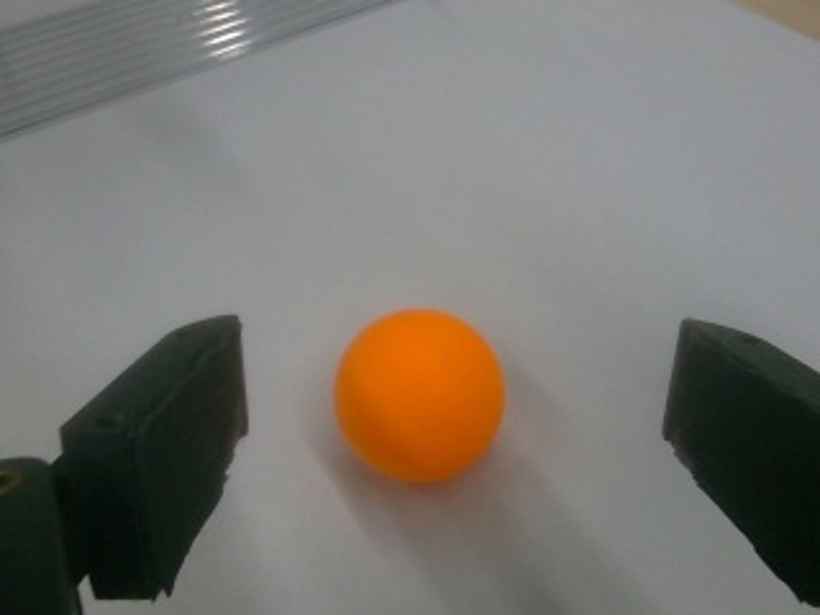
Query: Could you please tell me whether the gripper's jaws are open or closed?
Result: They are open.
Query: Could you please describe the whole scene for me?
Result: A plain orange ball sits on a pale surface, between two dark gripper jaws that come in from the left and right. A ridged, shiny grey or clear strip crosses the upper left corner, and a bit of tan shows at the upper right. The ball casts a soft shadow towards the bottom of the photo.
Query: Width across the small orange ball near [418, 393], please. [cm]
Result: approx. 3.8cm
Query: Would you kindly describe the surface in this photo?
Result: It is a plain, smooth-looking surface in white or pale grey.
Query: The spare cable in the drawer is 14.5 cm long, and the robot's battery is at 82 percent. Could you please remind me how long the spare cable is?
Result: The spare cable is 14.5 cm long.
